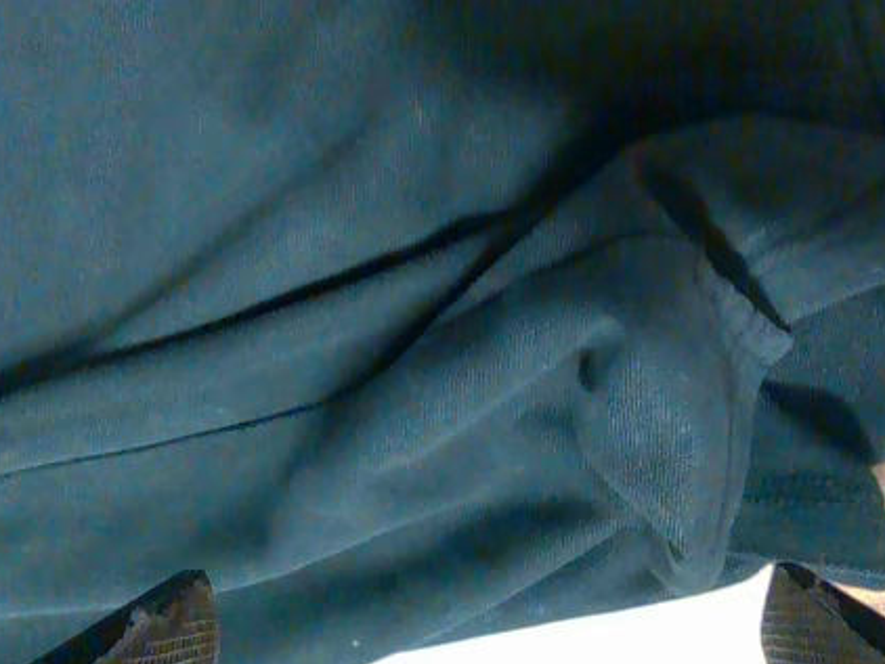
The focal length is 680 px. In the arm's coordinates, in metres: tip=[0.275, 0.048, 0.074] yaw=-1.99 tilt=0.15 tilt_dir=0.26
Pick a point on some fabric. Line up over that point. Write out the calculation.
Fabric: at (433, 313)
Going straight down, the gripper lands at: (515, 424)
Gap right in the picture ≈ -0.020 m
Gap up in the picture ≈ 0.026 m
Picture right, in the arm's axes = (cos(yaw), sin(yaw)) = (cos(-1.99), sin(-1.99)) = (-0.407, -0.913)
Picture up, in the arm's axes = (-sin(yaw), cos(yaw)) = (0.913, -0.407)
Move = gap right * picture right + gap up * picture up = -0.020 * (-0.407, -0.913) + 0.026 * (0.913, -0.407) = (0.032, 0.008) m
New position = tip + move = (0.275, 0.048) + (0.032, 0.008) = (0.307, 0.056) m
Distance to move = sqrt(0.032^2 + 0.008^2) = 0.033 m
Already lined up (within 0.02 m)? 0.033 >= 0.02, so no
